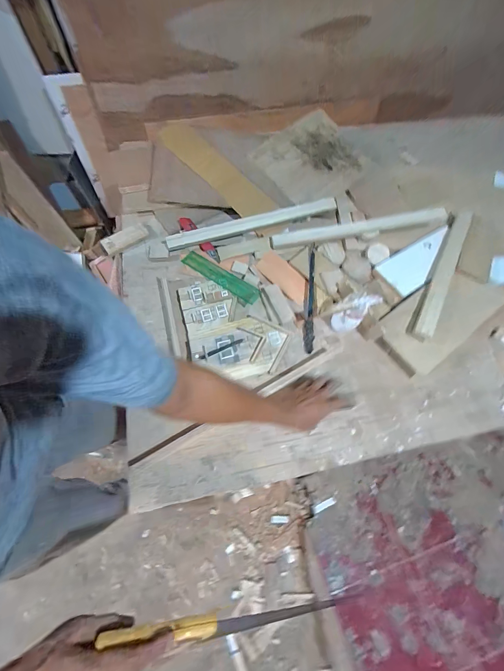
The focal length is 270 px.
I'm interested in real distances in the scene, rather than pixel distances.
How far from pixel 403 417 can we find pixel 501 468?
3.161 ft

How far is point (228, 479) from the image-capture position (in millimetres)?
557

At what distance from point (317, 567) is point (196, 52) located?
2.225 metres

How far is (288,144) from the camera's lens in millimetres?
856

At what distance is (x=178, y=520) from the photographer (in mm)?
1118

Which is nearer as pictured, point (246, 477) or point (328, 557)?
point (246, 477)

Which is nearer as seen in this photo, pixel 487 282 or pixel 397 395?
pixel 397 395

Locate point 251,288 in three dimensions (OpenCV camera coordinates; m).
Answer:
(-0.001, -0.124, 0.716)

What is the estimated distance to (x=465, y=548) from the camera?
3.363 feet

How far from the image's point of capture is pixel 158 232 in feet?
2.666

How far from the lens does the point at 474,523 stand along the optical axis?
1.068m

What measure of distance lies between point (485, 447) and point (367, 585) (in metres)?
0.759

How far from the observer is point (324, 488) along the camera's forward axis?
3.549 ft

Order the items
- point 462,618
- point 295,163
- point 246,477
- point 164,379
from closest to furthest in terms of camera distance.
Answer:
point 164,379 < point 246,477 < point 295,163 < point 462,618

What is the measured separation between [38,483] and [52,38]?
2.050 meters

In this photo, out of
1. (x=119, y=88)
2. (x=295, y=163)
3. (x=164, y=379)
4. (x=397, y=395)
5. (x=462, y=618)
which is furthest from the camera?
(x=119, y=88)

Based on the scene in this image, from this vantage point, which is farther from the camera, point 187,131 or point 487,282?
point 187,131

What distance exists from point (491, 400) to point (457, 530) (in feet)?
2.506

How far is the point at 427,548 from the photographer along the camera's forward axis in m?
1.016

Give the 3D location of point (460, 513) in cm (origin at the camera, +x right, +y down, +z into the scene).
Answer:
(83.0, 70.7, 108.7)

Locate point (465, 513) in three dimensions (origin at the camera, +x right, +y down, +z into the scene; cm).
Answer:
(85.1, 70.7, 108.7)

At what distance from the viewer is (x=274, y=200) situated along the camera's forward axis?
2.873 feet

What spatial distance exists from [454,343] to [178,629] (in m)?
0.737
